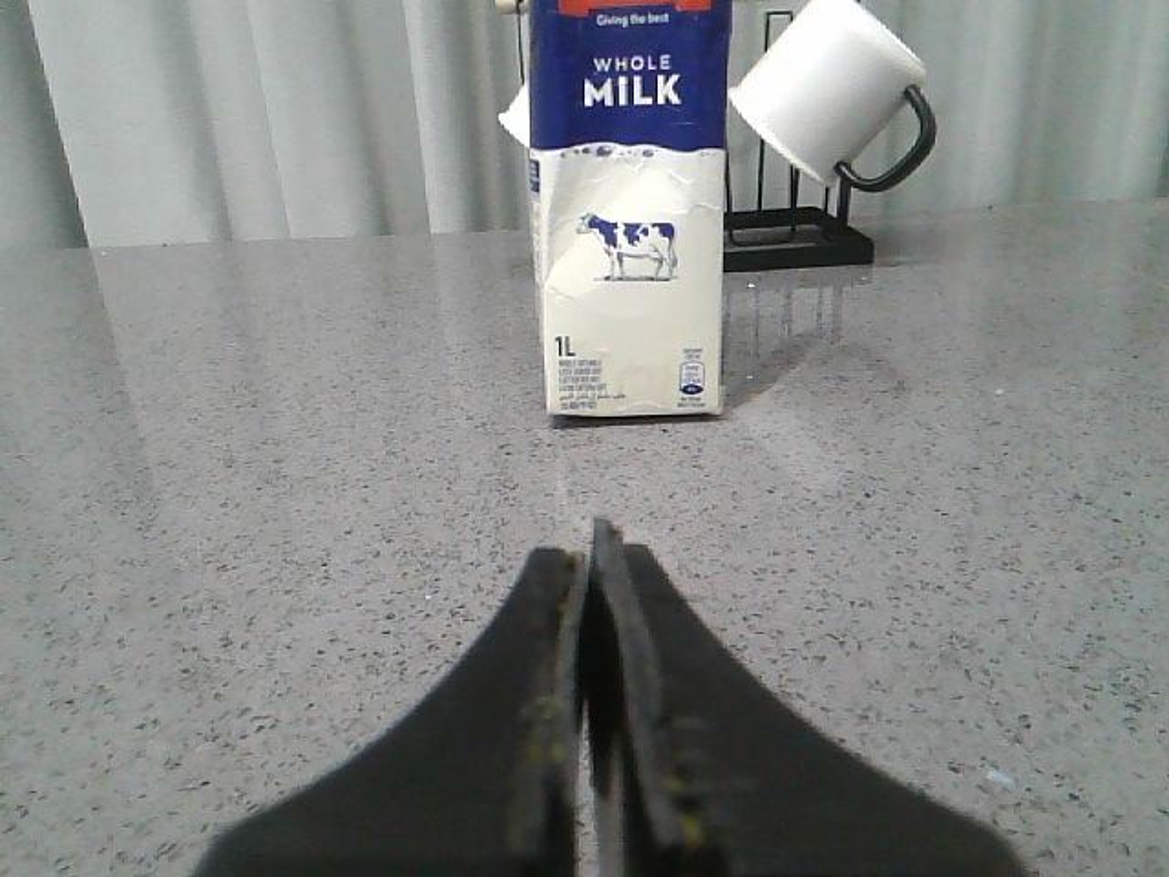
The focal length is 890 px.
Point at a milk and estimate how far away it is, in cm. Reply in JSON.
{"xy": [631, 220], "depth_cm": 34.6}
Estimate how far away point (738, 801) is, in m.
0.063
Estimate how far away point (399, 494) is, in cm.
33.5
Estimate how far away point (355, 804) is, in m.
0.061
